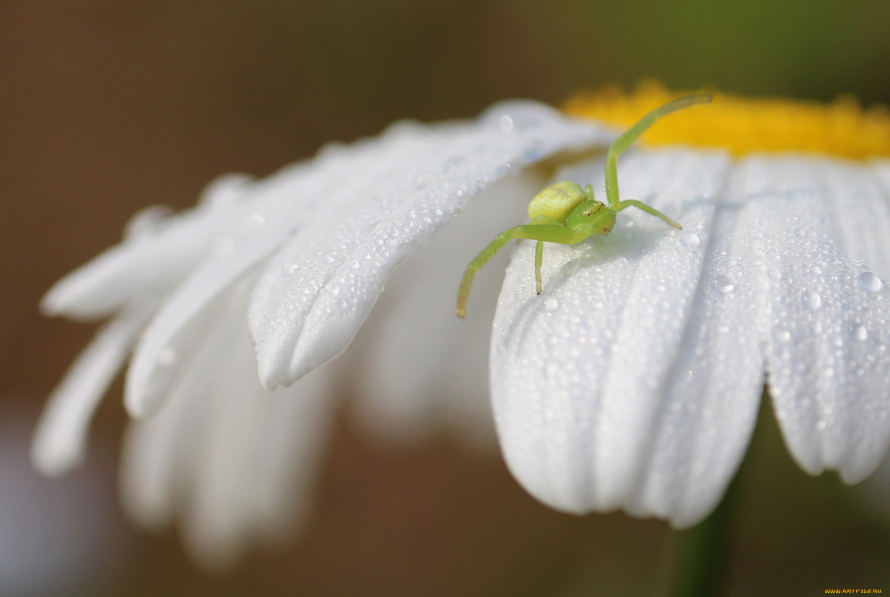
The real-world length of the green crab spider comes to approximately 11 millimetres.
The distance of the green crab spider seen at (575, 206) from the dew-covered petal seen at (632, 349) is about 7 millimetres.
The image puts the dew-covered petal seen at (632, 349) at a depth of 33 millimetres.
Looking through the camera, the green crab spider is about 38 millimetres away.
